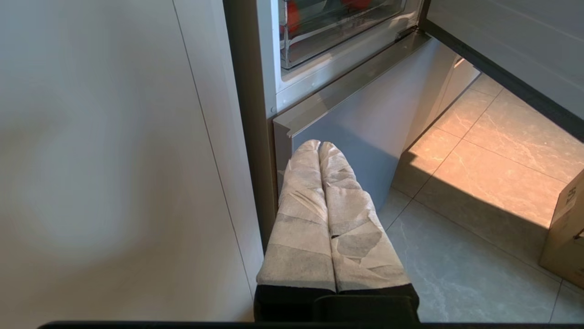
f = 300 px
Please tell me the depth of the spot at pixel [112, 83] as seen from the camera. Report lengths in millimetres. Tell me briefly.
=> Close to 331mm.
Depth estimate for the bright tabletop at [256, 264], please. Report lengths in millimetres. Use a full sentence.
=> I can't tell, because I don't see any bright tabletop.
